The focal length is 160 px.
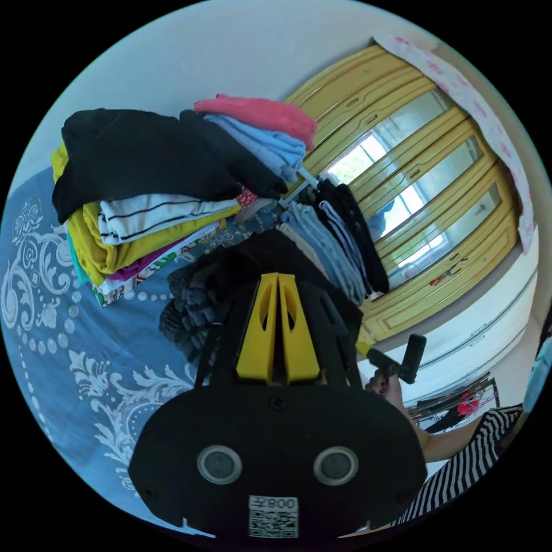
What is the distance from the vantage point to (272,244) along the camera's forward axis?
0.356 meters

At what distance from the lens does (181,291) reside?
246 millimetres

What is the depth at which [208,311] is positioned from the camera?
0.231 metres
